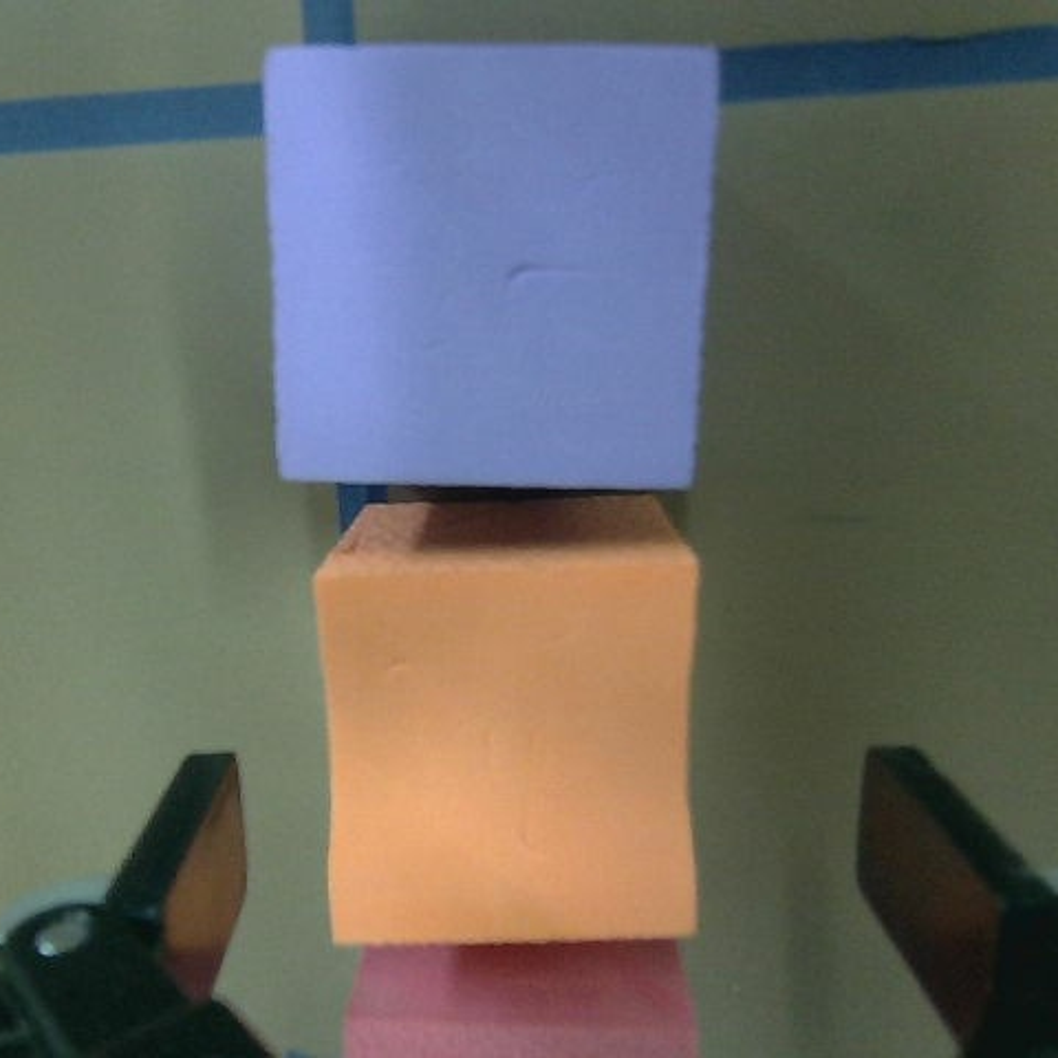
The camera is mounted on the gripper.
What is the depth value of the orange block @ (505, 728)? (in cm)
15.6 cm
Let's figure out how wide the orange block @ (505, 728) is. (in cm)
5.4 cm
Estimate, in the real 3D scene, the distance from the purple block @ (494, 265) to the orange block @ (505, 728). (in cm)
6.8 cm
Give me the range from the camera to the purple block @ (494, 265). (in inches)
5.5 in
